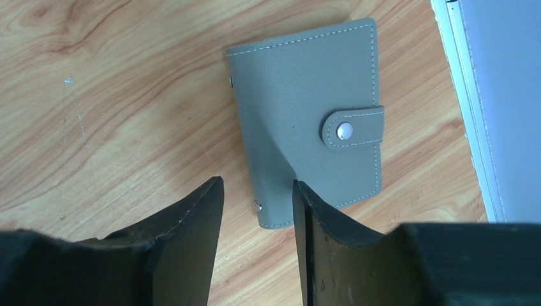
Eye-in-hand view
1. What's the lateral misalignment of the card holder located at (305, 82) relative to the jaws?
right by 2.5 centimetres
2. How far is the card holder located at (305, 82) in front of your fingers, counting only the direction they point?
approximately 3.4 centimetres
